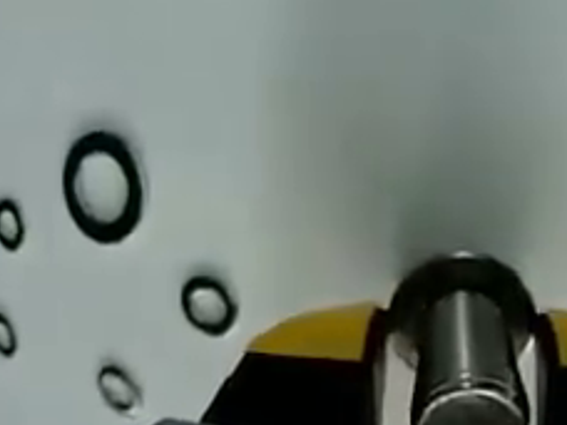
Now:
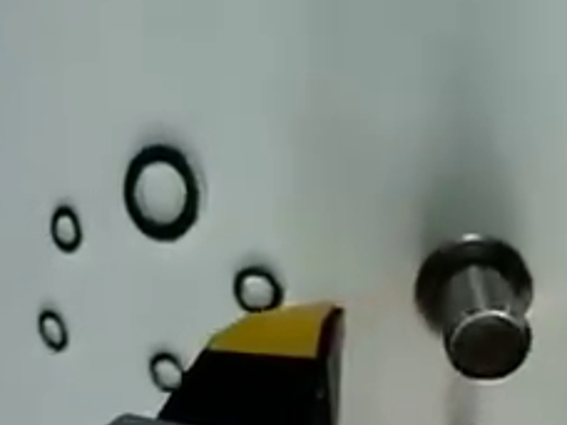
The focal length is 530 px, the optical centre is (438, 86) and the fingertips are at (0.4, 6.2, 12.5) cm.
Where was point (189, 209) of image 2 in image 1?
[133, 207]
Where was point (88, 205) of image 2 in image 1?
[30, 198]
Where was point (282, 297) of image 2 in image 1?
[236, 311]
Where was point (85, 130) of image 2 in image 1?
[36, 117]
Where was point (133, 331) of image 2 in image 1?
[80, 339]
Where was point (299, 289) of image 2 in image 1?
[256, 303]
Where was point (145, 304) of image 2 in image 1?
[90, 310]
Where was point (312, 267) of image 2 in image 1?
[275, 277]
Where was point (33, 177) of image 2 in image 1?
out of view
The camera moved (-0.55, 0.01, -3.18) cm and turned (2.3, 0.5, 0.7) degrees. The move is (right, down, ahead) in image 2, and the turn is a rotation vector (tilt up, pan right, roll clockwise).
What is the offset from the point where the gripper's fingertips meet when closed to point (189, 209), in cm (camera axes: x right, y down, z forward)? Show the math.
In image 1: (133, 207)
Lens distortion: too large to triangulate
Depth ≈ 16.9 cm
Right of the camera ≈ -8.8 cm
Down from the camera ≈ 4.4 cm
From the fingertips = (right, down, depth) − fingertips = (-8.8, 4.4, 16.9) − (0.4, 6.2, 12.5) = (-9.2, -1.8, 4.4) cm
Would closing now pinch that exact spot? no
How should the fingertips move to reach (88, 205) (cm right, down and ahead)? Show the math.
In image 1: (30, 198)
Lens distortion: too large to triangulate
Depth ≈ 16.9 cm
Right of the camera ≈ -13.6 cm
Down from the camera ≈ 4.6 cm
From the fingertips = (right, down, depth) − fingertips = (-13.6, 4.6, 16.9) − (0.4, 6.2, 12.5) = (-14.0, -1.6, 4.4) cm
Would closing now pinch that exact spot? no
